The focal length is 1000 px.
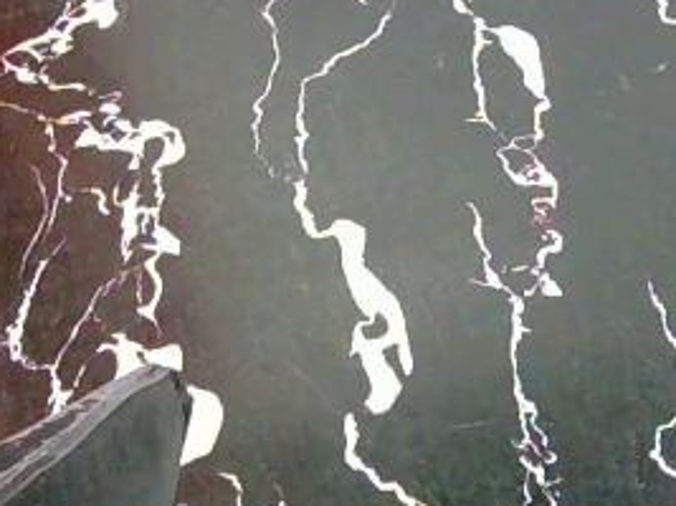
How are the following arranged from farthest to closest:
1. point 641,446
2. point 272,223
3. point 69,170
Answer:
point 69,170 → point 272,223 → point 641,446

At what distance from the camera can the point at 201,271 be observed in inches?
9.95

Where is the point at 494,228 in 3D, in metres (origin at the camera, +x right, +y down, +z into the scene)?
(0.039, -0.006, 0.241)

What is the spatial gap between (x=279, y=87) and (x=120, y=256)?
63 millimetres

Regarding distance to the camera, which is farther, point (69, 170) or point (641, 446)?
point (69, 170)

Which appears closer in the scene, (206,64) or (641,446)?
(641,446)

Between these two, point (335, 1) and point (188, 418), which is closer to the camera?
point (188, 418)

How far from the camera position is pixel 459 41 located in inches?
10.74

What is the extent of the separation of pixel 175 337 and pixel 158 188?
0.045 metres

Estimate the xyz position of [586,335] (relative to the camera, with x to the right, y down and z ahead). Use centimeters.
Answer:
(5.7, 1.9, 22.3)

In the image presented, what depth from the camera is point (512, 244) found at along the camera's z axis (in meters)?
0.238

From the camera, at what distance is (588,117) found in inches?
9.90

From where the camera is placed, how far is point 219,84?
28.2cm

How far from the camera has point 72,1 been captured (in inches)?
12.19

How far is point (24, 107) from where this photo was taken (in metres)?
0.292

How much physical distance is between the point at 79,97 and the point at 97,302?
0.067 m

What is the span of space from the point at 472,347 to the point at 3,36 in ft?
0.569

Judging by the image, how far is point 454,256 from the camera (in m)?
0.240

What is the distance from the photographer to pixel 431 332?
9.11 inches

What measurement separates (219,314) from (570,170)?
9.4cm

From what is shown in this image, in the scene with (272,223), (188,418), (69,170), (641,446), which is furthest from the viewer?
(69,170)

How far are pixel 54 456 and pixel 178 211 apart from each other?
0.512 feet

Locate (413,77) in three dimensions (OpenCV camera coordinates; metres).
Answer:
(0.021, -0.048, 0.270)
